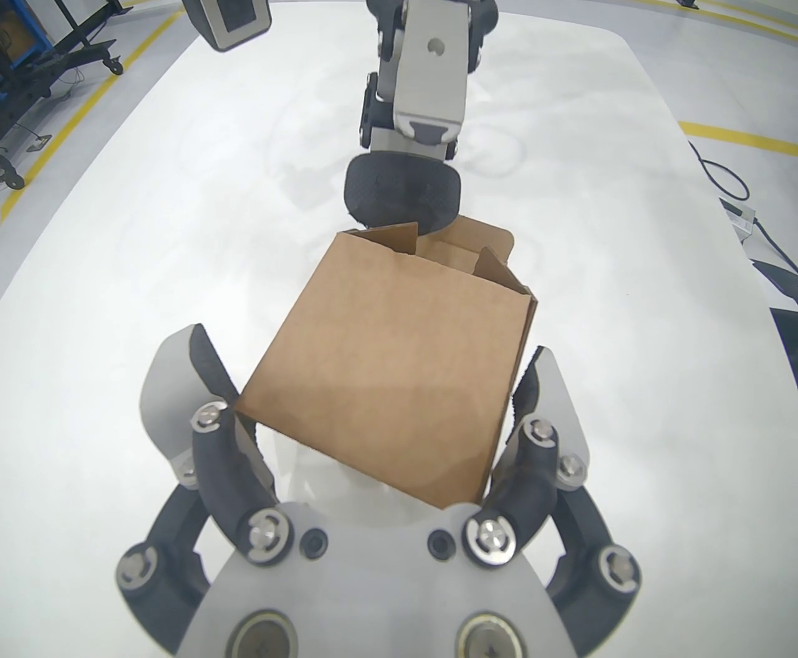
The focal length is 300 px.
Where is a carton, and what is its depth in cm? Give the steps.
Position in the image: (394, 366)
Endpoints: (295, 303), (506, 404)
Span in pixels = √((506 - 295)² + (404 - 303)²) = 234 px
Actual span ≈ 8.0 cm
Depth = focal length · actual span / span in pixels = 300 · 8.0 / 234 = 10.3 cm
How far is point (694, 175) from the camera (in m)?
0.26
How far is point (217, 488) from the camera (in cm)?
6.5
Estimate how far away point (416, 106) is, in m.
0.09
